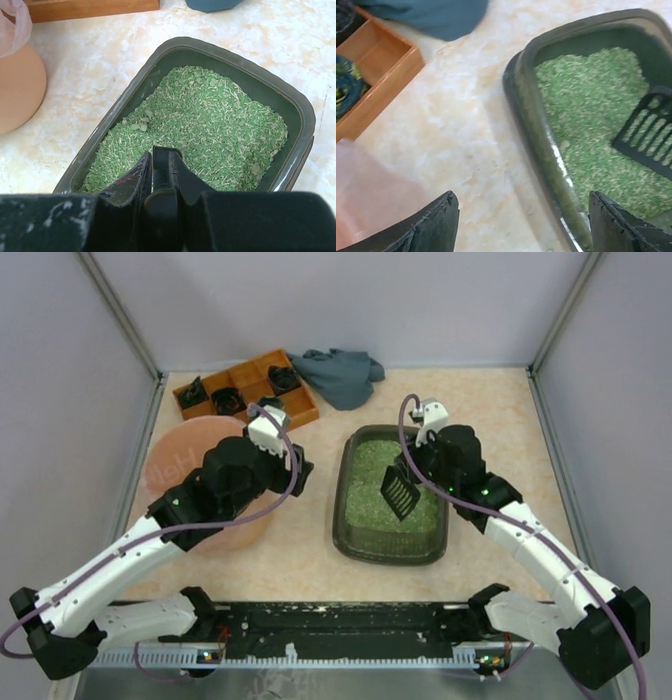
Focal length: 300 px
Q1. Is the blue-grey cloth at (418, 1) beyond where the jaws end up after a 20 centimeters advance along their pointing direction?
A1. Yes

Q2. Could you tell me how far to the left or right the blue-grey cloth at (418, 1) is from the fingers (cm)? Number only. Positive means right.
A2. -16.3

